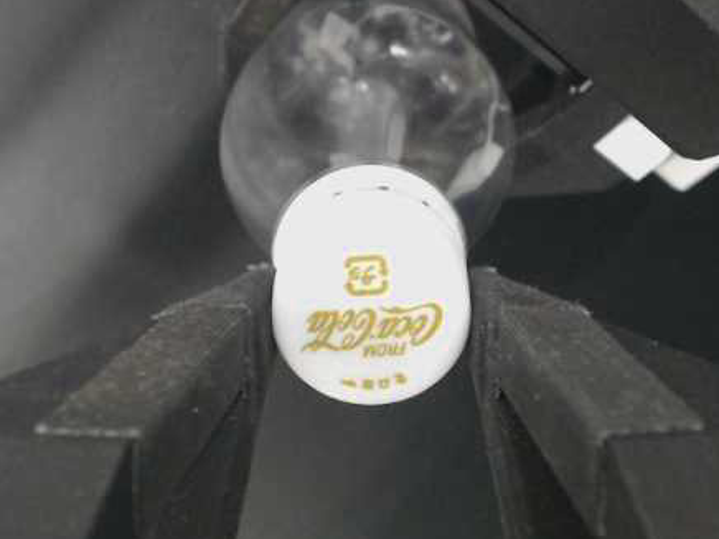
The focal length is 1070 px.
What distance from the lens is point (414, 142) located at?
19.8 centimetres

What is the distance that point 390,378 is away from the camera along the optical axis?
0.158 m

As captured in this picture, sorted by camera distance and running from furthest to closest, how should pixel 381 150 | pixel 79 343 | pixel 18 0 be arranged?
pixel 79 343 → pixel 18 0 → pixel 381 150

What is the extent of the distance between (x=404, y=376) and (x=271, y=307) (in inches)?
0.87

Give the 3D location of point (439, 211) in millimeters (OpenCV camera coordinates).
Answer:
(12, -9, 160)

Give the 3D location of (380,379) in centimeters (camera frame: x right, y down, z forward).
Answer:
(0.3, 1.6, 15.8)

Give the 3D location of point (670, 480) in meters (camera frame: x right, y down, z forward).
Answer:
(0.023, 0.016, 0.081)

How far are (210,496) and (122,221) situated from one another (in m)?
0.235

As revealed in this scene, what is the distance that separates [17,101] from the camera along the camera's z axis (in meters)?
0.331

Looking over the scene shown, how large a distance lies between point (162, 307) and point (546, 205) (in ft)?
0.435

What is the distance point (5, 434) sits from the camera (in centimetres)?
8.9

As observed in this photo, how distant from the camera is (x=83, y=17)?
32.1 cm

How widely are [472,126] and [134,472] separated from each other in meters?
0.127

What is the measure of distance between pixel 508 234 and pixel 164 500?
259mm

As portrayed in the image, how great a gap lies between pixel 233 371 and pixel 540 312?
0.123 ft

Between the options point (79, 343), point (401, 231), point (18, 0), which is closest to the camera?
point (401, 231)

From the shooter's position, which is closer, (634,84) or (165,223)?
(634,84)

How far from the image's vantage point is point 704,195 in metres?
0.350

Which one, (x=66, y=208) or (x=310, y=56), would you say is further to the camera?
(x=66, y=208)

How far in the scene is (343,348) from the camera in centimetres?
15.6

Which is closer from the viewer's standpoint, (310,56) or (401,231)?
(401,231)

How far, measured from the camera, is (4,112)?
0.332 m

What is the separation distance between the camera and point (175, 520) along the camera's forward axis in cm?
11.6
